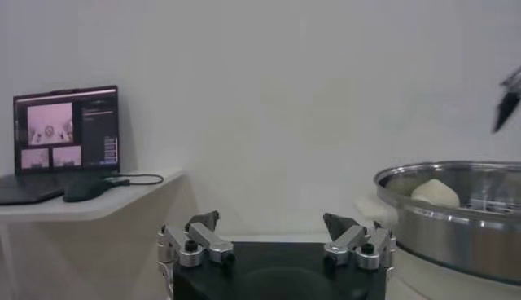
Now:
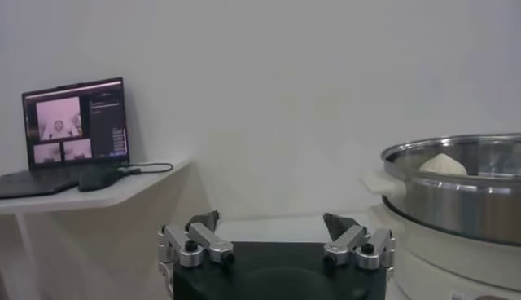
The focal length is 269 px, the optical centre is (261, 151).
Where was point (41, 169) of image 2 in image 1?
[27, 175]
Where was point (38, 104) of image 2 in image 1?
[29, 108]
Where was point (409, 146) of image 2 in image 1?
[402, 169]
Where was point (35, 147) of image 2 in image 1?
[23, 151]
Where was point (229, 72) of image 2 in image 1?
[225, 86]
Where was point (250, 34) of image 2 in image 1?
[248, 49]
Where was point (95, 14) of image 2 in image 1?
[94, 21]
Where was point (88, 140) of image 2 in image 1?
[78, 147]
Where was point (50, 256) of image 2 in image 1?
[30, 265]
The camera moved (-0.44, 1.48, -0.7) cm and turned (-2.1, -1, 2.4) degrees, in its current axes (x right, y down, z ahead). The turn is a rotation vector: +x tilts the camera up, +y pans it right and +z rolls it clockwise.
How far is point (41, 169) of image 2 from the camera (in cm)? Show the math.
Same point in image 1: (27, 175)
Lens distortion: small
Without the rotation = (27, 175) rotated by (2.1, 1, -2.4) degrees = (37, 174)
Disparity in y = 174 - 169 = 5 px, too small to triangulate
Depth by eye ≈ 82.7 cm
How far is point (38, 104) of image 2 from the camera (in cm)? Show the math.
Same point in image 1: (29, 108)
Lens distortion: small
Without the rotation = (29, 108) rotated by (2.1, 1, -2.4) degrees = (34, 108)
Disparity in x = 34 - 38 = -4 px, too small to triangulate
Depth by eye ≈ 83.9 cm
